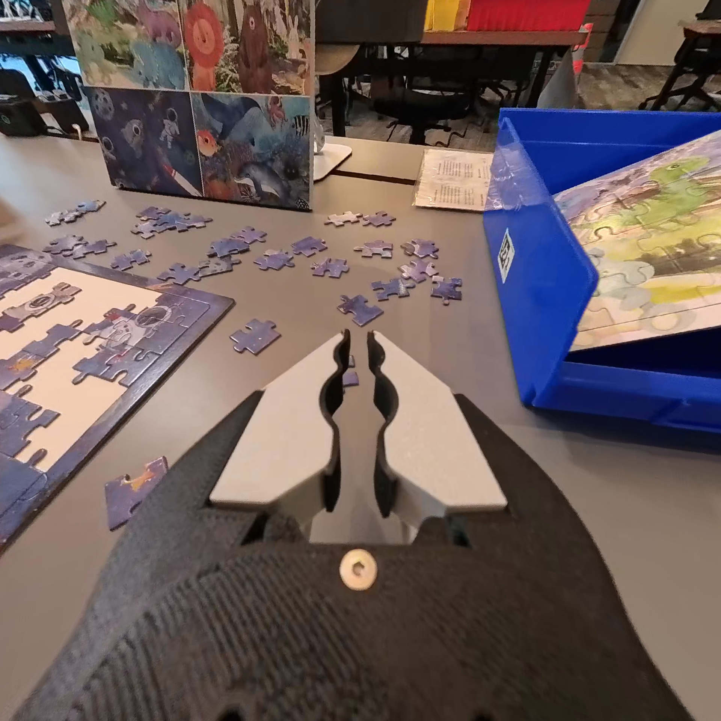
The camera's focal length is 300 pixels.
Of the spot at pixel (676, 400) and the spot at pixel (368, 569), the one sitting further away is the spot at pixel (676, 400).
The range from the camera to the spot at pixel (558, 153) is 308mm.
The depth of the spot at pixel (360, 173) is 464mm.
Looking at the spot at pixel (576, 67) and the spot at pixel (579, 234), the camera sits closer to the spot at pixel (579, 234).
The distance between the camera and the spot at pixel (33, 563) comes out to 148mm.
